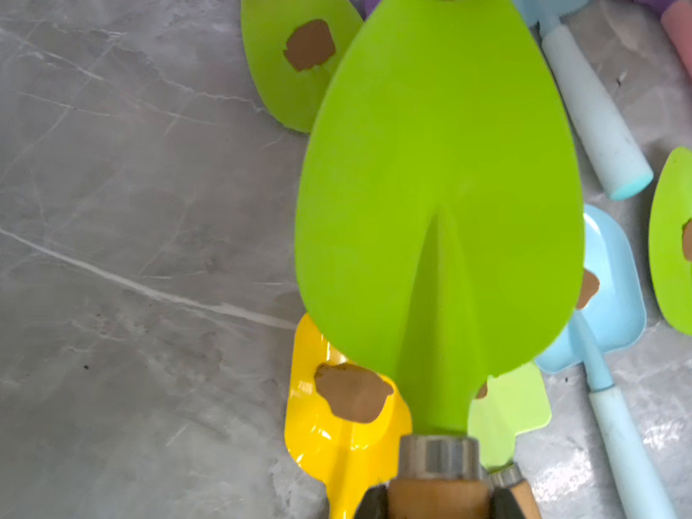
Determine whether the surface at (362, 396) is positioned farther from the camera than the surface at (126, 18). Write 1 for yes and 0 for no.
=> 0
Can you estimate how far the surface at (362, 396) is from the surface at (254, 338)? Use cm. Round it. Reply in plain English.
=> Around 7 centimetres, point to point.
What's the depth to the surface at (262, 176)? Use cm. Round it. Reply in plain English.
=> Somewhere near 26 centimetres.
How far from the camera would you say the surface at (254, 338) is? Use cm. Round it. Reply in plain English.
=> Maybe 25 centimetres.
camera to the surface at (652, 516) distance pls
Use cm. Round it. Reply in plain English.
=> Estimated at 18 centimetres.
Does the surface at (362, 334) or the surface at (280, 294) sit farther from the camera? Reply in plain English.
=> That's the surface at (280, 294).
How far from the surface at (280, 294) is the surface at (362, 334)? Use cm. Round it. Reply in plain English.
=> Roughly 16 centimetres.
